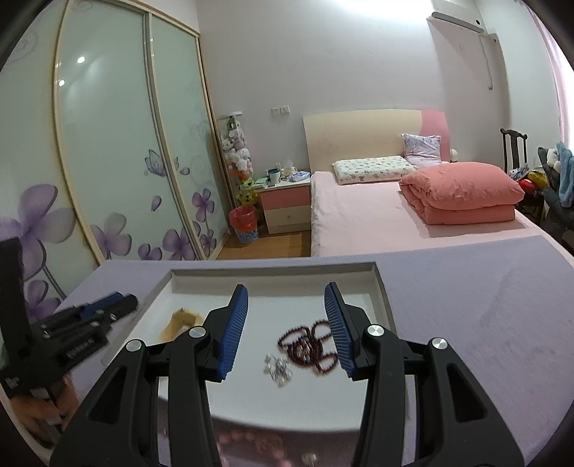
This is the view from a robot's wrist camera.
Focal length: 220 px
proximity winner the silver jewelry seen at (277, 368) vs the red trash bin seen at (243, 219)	the silver jewelry
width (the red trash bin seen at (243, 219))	22.5 centimetres
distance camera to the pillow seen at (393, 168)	153.0 centimetres
